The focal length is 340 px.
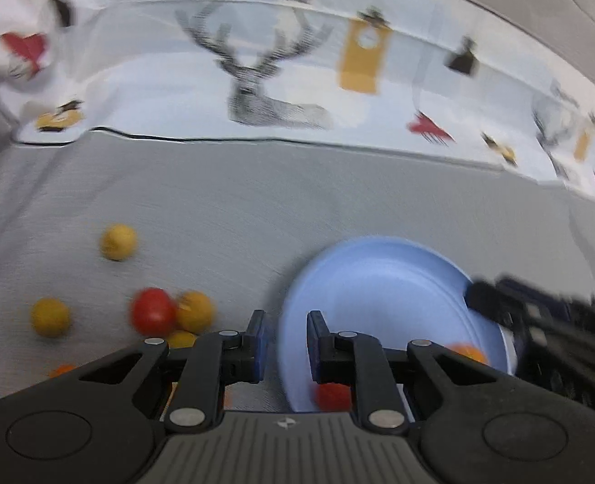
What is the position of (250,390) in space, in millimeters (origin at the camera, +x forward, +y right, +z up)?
(210, -31, -99)

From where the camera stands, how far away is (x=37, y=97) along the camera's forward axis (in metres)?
0.27

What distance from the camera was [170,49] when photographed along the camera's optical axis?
362 mm

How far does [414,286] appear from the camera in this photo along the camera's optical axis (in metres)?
0.28

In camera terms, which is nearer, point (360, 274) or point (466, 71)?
point (360, 274)

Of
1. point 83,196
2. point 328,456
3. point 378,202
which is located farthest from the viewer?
point 378,202

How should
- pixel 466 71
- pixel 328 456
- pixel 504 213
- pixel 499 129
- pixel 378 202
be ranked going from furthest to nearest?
pixel 499 129 > pixel 466 71 > pixel 504 213 > pixel 378 202 > pixel 328 456

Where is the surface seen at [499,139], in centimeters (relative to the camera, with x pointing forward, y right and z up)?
(50.0, 35.5, 17.7)

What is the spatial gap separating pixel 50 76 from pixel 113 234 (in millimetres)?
259

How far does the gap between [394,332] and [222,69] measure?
365 mm

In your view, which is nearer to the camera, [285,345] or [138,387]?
[138,387]

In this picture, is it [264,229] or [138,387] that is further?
[264,229]

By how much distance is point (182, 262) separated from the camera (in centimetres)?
25.0

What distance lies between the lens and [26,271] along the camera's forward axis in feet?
0.66

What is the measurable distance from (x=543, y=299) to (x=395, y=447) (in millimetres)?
169

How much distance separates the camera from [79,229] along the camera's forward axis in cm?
23.5

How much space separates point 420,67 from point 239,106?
0.28 metres

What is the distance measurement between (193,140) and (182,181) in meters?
0.06

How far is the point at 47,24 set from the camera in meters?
0.23

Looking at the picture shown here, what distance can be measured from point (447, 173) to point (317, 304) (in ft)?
0.87

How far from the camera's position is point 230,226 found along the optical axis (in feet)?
0.92

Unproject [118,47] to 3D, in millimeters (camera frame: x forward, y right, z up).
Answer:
(335, -225, 244)

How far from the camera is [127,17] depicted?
0.31 meters
